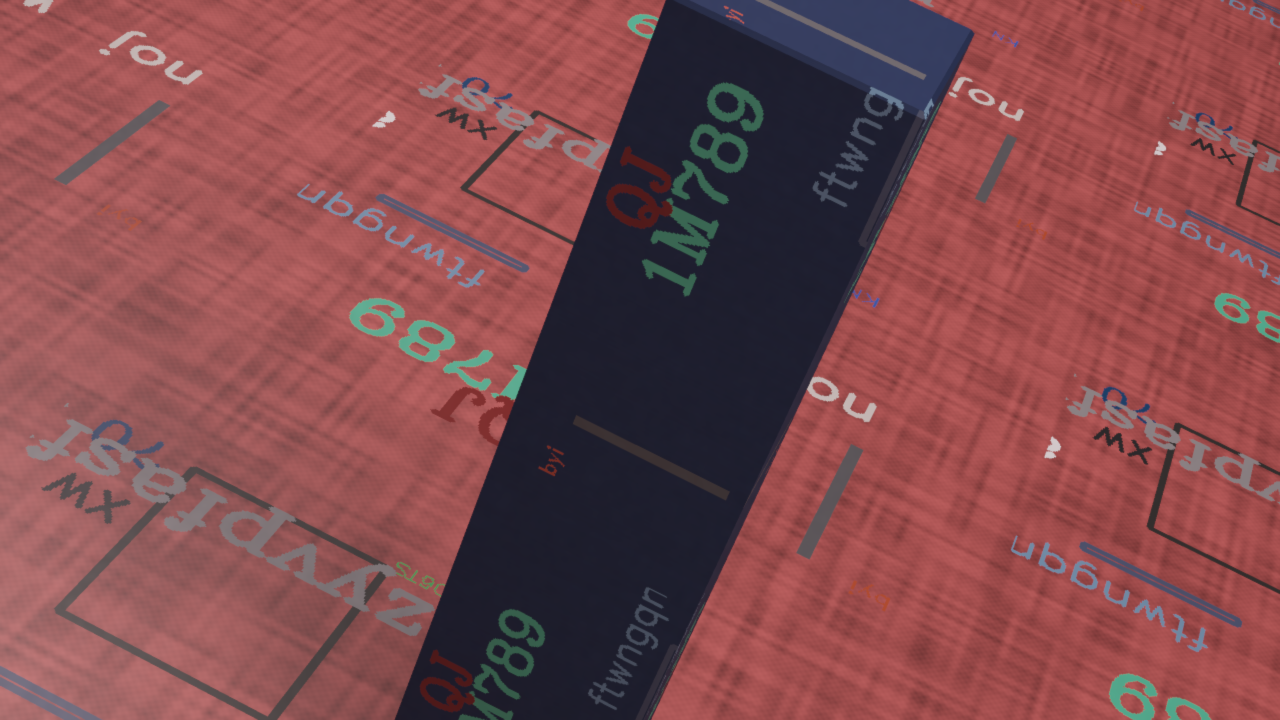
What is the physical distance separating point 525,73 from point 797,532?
20.7cm

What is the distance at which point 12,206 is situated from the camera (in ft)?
1.89

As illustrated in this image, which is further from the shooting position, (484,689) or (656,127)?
(484,689)

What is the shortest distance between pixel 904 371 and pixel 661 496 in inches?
10.36

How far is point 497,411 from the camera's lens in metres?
0.57

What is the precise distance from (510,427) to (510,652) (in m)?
0.05

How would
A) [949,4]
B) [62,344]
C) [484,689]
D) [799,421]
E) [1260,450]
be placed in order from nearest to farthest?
[484,689] < [62,344] < [799,421] < [1260,450] < [949,4]

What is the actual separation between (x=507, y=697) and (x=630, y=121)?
0.12 metres

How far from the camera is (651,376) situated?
1.265ft

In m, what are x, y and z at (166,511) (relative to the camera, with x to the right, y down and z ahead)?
(-0.106, 0.034, 0.507)

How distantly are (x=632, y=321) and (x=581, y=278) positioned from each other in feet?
0.04

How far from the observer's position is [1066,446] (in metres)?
0.65

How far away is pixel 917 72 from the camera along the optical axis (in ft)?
1.17

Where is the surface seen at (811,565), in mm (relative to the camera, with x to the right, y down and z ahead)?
(43, 51, 566)

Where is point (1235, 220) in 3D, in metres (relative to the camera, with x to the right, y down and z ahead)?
(0.208, -0.049, 0.794)

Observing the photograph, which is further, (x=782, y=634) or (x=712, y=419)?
(x=782, y=634)

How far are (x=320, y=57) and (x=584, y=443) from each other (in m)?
0.32

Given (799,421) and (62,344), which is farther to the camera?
(799,421)

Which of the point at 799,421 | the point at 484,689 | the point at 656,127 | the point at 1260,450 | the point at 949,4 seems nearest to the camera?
the point at 656,127

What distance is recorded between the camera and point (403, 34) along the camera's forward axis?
0.71 m

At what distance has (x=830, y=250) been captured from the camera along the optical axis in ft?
1.19

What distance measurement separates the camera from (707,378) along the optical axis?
0.38 meters

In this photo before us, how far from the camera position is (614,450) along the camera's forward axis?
39.6 centimetres
